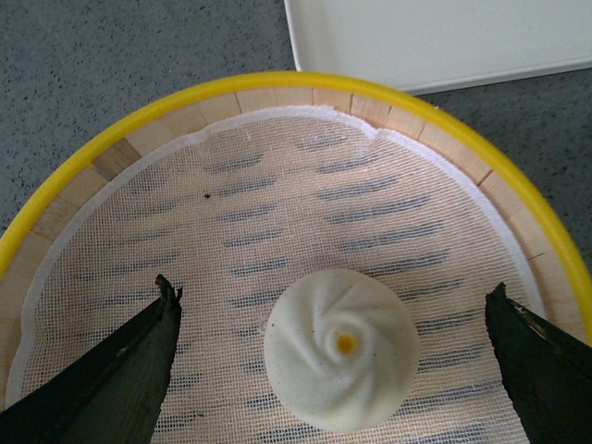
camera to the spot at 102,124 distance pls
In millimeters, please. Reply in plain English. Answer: From where the picture was taken, the spot at 102,124 is about 235 mm away.
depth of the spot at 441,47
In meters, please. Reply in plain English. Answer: In this image, the depth of the spot at 441,47 is roughly 0.237 m.
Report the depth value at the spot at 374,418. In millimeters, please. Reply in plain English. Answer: In camera coordinates, the spot at 374,418 has a depth of 121 mm.
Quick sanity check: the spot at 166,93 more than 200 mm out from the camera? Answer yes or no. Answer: Yes.
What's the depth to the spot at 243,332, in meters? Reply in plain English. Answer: The distance from the camera to the spot at 243,332 is 0.157 m.
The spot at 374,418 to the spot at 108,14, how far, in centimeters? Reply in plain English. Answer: Straight-line distance, the spot at 374,418 to the spot at 108,14: 31.5 cm.
